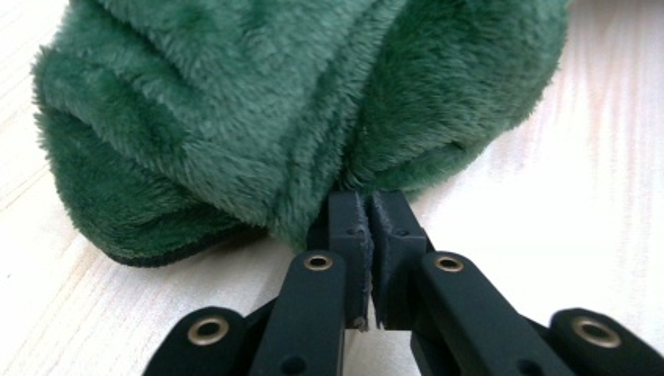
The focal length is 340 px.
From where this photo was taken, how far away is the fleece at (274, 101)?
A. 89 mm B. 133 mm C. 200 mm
A. 89 mm
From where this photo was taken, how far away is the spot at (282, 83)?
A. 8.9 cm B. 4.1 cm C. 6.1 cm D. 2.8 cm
A. 8.9 cm
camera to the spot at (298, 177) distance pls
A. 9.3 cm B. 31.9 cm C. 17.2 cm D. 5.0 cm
A. 9.3 cm
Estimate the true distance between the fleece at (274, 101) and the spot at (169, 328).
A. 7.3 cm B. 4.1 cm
A. 7.3 cm
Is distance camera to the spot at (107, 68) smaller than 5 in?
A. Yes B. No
A. Yes
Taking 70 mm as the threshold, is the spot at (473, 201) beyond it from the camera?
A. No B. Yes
B. Yes
